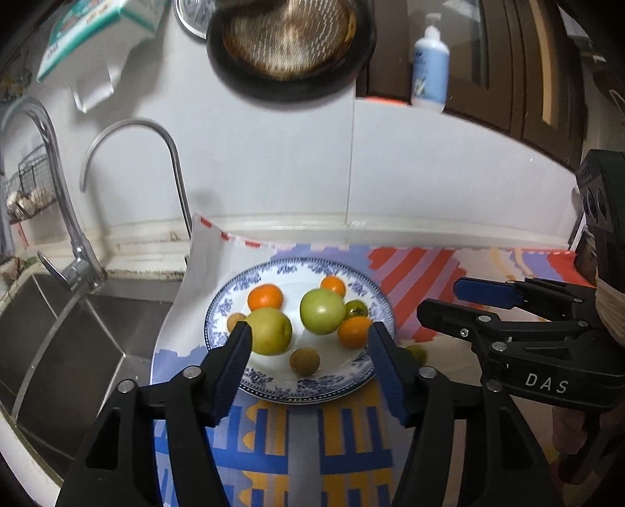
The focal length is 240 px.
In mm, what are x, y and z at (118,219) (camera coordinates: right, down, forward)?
(-395, -94, 372)

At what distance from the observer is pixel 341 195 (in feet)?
1.199

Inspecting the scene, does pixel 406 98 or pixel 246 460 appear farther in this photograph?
pixel 406 98

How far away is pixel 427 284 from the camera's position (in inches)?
13.15

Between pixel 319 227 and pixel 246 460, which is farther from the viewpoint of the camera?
pixel 319 227

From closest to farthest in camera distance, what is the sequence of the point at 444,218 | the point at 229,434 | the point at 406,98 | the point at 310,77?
1. the point at 229,434
2. the point at 310,77
3. the point at 406,98
4. the point at 444,218

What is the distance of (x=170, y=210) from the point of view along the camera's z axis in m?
0.370

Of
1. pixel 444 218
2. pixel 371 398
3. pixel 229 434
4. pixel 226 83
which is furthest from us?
pixel 444 218

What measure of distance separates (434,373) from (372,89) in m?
0.421

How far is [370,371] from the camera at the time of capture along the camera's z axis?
0.209m

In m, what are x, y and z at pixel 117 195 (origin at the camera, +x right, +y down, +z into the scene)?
(-0.375, -0.136, 0.342)

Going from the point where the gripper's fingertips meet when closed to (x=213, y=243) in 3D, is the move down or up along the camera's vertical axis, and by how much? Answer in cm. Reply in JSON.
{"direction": "up", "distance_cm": 6.6}

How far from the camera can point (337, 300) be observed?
0.249 m

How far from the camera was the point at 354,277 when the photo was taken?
328 millimetres

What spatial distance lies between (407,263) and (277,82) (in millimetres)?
335

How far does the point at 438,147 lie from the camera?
0.310 m

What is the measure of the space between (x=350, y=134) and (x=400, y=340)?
28.5 cm

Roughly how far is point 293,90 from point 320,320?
0.284m

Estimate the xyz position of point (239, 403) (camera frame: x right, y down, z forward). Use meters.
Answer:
(-0.065, 0.129, 0.191)

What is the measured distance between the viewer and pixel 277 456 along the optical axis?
0.151 metres

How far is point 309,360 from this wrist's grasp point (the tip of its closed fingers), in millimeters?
98

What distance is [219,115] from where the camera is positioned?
28.3 centimetres

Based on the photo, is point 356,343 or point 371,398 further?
point 356,343

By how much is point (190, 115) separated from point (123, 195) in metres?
0.210

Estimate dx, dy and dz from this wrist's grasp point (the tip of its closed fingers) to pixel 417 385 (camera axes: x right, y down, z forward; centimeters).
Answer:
(3.7, 0.6, -6.2)

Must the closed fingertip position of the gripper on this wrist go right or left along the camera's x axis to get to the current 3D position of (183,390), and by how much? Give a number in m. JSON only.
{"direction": "left", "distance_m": 0.040}

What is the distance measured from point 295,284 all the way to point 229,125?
0.252 m
